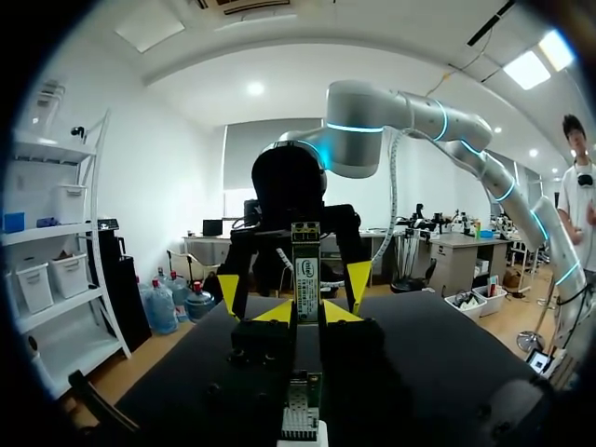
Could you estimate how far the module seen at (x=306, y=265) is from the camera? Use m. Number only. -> 0.11
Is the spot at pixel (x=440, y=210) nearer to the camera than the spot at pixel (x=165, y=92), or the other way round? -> spot at pixel (x=165, y=92)
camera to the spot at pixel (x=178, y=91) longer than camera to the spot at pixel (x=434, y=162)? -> Nope
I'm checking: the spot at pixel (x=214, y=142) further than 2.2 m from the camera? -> Yep
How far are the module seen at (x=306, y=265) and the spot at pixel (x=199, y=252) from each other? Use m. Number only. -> 3.19
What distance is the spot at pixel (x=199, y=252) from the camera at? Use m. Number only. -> 2.78
